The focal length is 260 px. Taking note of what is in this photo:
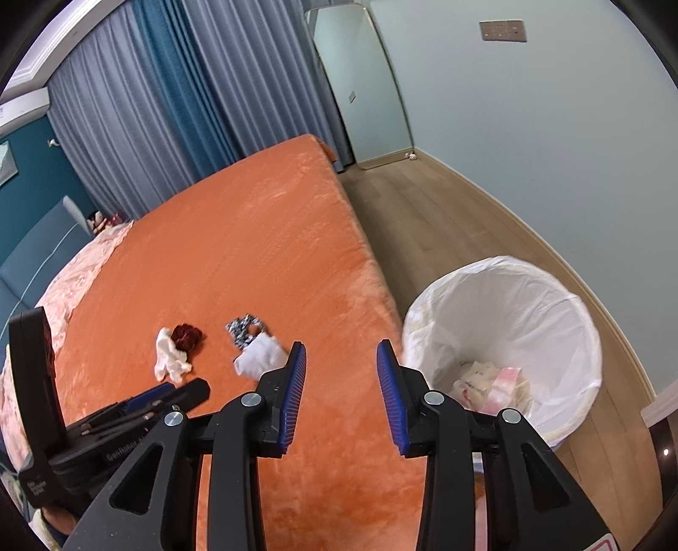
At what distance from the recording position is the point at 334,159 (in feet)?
4.923

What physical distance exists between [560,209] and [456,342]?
808mm

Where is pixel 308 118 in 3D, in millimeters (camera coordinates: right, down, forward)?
(-234, -1232, 1669)

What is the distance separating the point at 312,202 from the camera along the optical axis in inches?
25.68

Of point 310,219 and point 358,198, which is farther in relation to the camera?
point 358,198

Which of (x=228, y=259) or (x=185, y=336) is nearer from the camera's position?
(x=185, y=336)

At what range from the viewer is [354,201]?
1591 millimetres

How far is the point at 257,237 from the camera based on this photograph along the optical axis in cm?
61.5

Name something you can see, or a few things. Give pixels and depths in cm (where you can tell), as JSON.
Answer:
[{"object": "mirror", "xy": [365, 85]}, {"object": "sock", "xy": [261, 356], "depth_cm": 31.5}, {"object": "white-lined bin", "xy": [509, 305], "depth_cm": 34.6}]

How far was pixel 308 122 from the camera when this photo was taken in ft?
5.533

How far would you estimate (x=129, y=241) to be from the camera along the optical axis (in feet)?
3.853

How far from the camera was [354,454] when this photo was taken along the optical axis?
236 millimetres

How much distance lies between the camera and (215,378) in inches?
14.13

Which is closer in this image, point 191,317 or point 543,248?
point 191,317

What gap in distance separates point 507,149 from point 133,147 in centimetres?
255.4

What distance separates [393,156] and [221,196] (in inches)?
58.06

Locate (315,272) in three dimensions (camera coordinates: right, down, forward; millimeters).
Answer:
(-43, -22, 458)

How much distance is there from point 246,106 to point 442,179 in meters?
1.475
